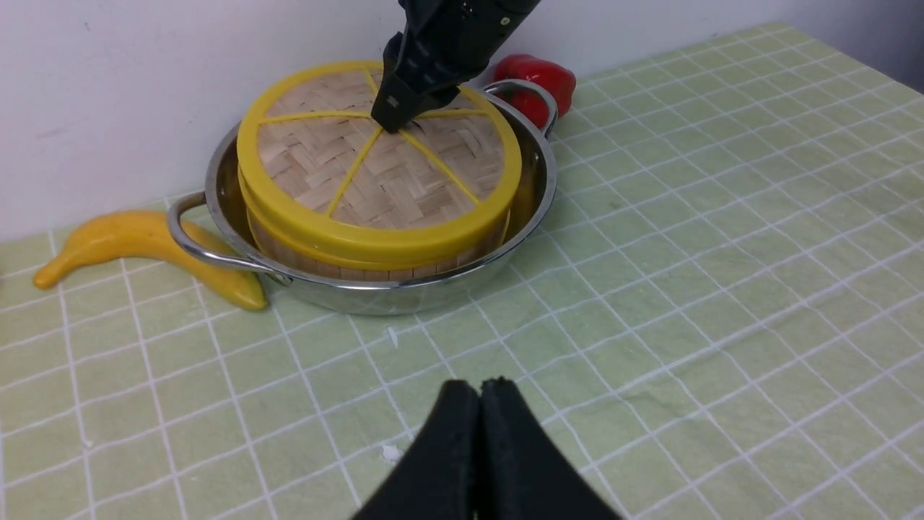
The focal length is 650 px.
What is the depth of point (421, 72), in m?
0.405
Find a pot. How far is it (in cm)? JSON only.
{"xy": [377, 298], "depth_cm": 45.1}
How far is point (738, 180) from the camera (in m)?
0.656
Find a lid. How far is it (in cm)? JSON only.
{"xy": [364, 190], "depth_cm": 46.3}
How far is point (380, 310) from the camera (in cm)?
47.0
